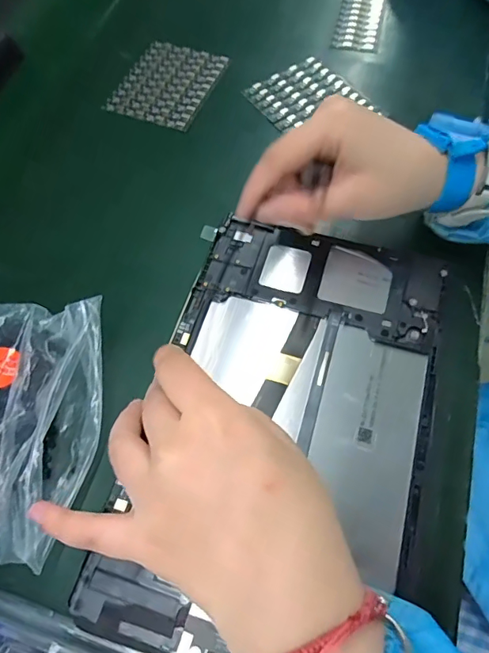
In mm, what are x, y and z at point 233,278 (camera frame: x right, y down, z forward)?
(-7, -30, 287)

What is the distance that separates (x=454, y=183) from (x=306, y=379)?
14.0cm

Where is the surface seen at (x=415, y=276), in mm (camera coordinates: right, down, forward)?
(106, -31, 283)

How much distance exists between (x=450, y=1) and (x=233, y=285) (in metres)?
0.408

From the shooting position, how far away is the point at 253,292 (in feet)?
0.928

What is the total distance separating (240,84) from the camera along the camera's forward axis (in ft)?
1.321

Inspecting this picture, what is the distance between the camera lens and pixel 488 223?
0.901ft

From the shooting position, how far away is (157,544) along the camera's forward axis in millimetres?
177

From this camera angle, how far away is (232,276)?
288 mm

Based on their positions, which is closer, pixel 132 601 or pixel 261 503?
pixel 261 503

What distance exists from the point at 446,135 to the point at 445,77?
0.194m

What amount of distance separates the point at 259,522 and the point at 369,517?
3.40 inches

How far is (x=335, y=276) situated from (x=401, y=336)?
0.055m

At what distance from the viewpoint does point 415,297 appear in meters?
0.274

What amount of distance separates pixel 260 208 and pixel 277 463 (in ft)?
0.460

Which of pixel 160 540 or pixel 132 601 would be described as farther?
pixel 132 601

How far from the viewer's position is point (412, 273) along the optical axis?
0.283 metres

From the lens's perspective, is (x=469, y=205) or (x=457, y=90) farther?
(x=457, y=90)

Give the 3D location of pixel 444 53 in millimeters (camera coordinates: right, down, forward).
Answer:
(182, -248, 409)

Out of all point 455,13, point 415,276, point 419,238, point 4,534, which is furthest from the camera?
point 455,13

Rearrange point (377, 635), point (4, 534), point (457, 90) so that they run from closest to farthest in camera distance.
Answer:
1. point (377, 635)
2. point (4, 534)
3. point (457, 90)

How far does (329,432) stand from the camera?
0.809 feet

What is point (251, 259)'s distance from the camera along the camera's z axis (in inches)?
11.56
